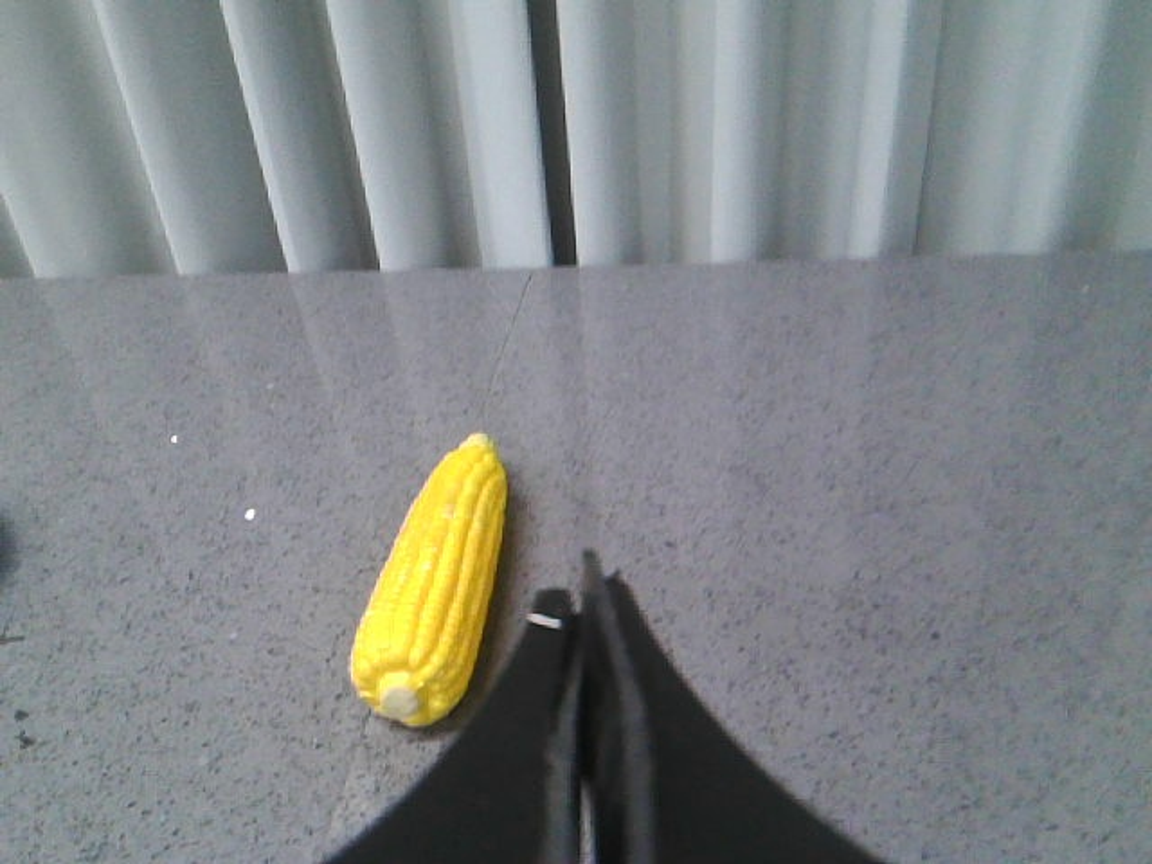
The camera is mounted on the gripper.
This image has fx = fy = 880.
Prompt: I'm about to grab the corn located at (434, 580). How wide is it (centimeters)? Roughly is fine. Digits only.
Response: 5

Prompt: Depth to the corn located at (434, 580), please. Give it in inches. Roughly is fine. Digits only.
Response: 14

